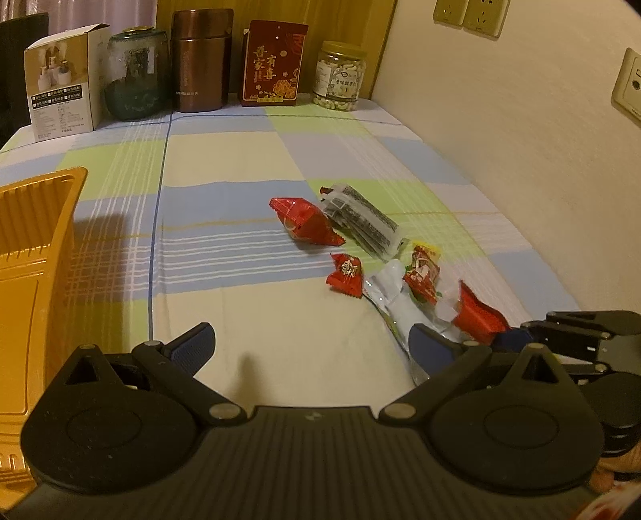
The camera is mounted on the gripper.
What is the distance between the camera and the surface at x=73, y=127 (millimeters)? 353
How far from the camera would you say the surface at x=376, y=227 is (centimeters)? 27
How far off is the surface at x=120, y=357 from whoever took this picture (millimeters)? 81
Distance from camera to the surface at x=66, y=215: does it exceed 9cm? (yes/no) Yes.
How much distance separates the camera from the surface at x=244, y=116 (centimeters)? 47
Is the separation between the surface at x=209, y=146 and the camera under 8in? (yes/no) No.
